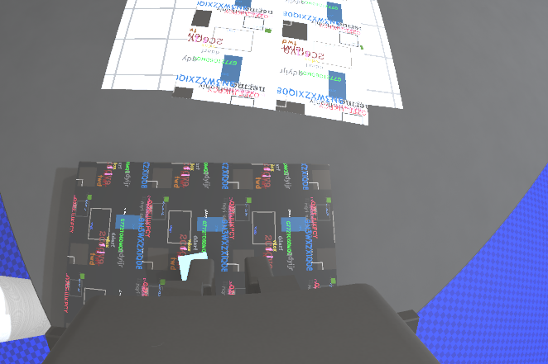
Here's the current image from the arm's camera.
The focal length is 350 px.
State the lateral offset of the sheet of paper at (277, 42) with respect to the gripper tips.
Right: 6.0 centimeters
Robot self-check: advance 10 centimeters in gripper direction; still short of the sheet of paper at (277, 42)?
Yes
